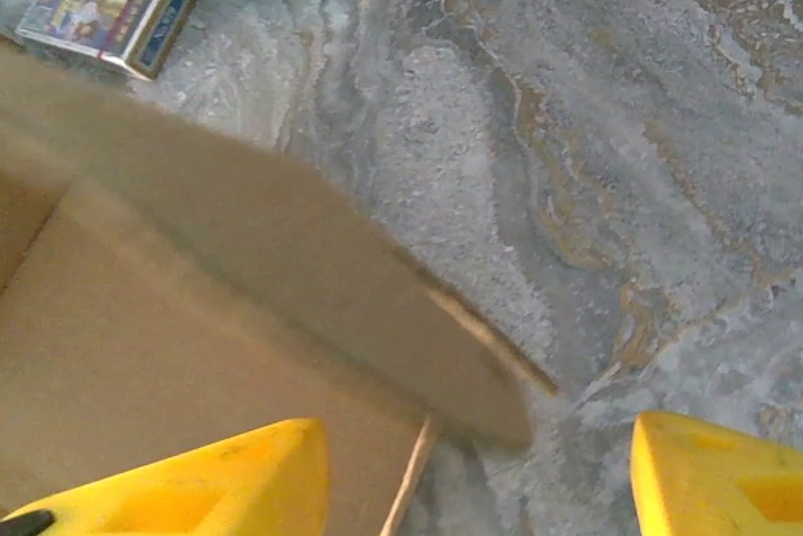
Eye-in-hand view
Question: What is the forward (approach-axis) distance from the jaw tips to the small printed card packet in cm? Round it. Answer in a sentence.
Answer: Along the tool axis, the small printed card packet sits beyond the tool tip by 26 cm.

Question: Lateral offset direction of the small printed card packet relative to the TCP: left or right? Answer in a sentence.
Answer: In this image, the small printed card packet sits on the gripper's left.

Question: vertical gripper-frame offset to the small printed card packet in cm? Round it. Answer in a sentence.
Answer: Aligning the fingers with the small printed card packet, as seen in the wrist camera, takes a vertical move of 3 cm up.

